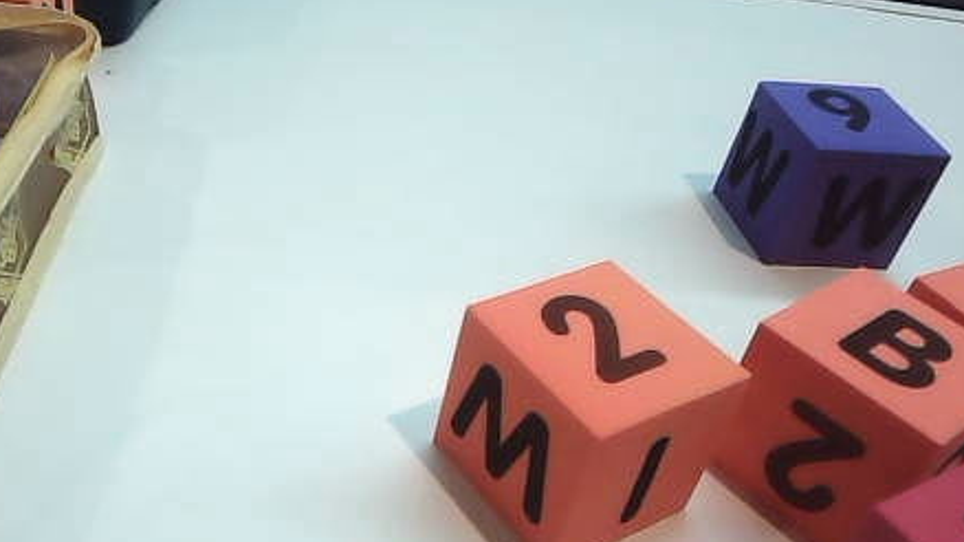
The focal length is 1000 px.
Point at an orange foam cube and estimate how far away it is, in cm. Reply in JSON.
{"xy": [588, 388], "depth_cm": 23.3}
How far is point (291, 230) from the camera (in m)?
0.358
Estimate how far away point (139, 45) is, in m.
0.459
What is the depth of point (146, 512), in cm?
25.4
